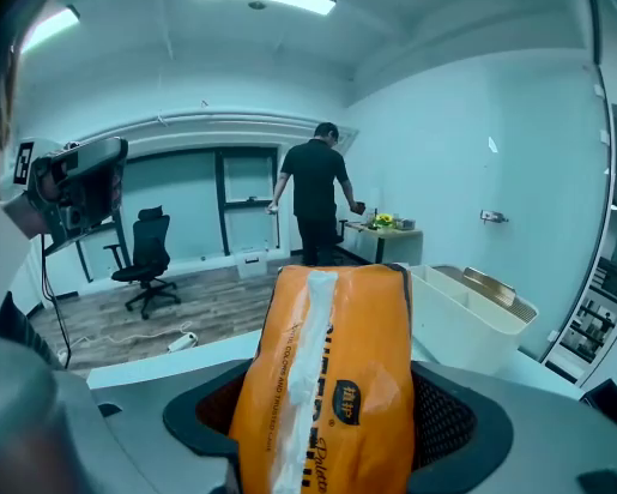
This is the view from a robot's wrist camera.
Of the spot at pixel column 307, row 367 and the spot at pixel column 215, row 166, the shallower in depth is the spot at pixel column 307, row 367.
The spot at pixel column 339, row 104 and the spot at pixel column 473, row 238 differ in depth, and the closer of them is the spot at pixel column 473, row 238.
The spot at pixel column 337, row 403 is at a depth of 0.07 m.
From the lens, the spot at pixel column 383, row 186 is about 2.19 m away.
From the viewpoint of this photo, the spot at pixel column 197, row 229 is 2.72 m away.
